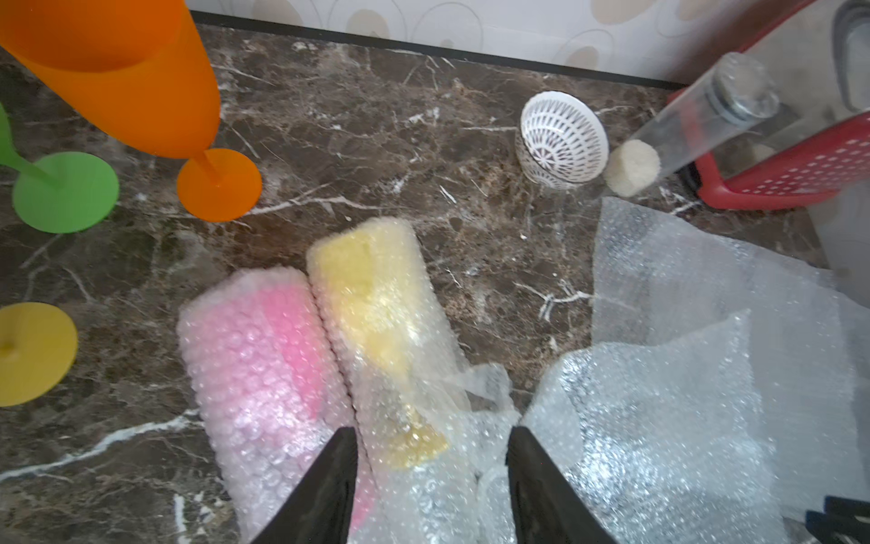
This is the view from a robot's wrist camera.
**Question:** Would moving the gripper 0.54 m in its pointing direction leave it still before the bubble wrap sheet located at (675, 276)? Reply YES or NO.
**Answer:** NO.

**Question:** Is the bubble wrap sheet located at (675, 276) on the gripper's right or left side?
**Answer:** right

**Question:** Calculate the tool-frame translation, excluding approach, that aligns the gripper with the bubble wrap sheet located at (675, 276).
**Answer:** Right: 0.317 m, down: 0.096 m.

